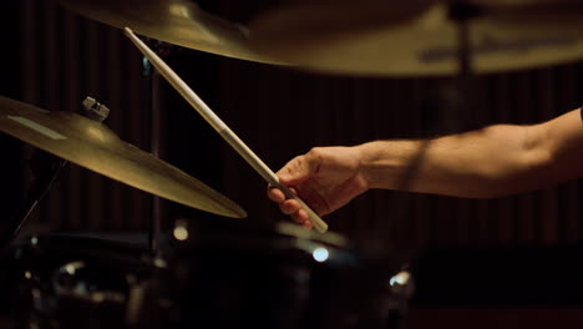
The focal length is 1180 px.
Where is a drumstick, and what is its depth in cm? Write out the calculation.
Pixel: (223, 127)
Edges: (123, 30), (325, 229)
Size in pixels = sqrt((325 - 123)**2 + (229 - 30)**2) = 284 px
True size ~ 38.5 cm
Depth = focal length * true size / size in pixels = 1180 * 38.5 / 284 = 160.0 cm
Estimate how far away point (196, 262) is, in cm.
128.1
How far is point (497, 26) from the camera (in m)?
1.30
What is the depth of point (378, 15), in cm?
128.5
